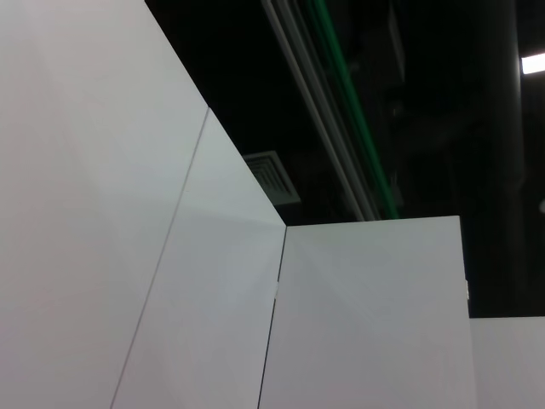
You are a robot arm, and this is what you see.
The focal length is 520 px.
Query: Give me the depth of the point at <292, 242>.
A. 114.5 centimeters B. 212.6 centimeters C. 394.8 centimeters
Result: A
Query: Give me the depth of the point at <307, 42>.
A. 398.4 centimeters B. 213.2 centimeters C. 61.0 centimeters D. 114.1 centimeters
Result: B
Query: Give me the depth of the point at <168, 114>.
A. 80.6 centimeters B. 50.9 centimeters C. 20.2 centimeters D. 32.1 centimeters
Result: A
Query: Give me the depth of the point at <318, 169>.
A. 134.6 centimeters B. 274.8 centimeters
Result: B
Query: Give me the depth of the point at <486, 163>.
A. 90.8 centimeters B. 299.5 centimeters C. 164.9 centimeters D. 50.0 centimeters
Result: B
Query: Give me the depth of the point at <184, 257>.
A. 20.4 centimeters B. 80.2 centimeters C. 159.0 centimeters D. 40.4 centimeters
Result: B
